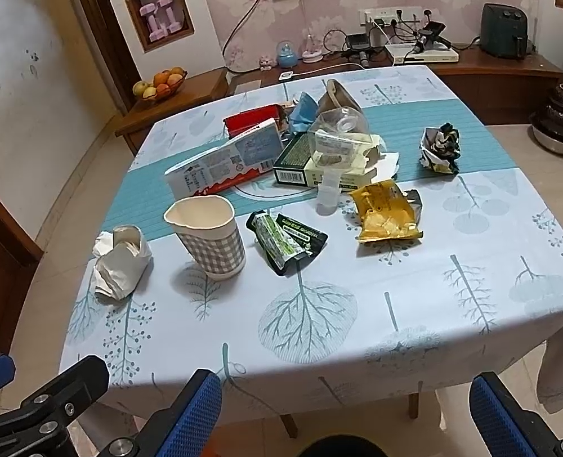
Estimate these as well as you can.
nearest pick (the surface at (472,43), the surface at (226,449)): surface at (226,449)
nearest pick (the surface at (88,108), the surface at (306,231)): surface at (306,231)
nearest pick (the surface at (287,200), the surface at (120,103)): surface at (287,200)
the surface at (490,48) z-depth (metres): 1.64
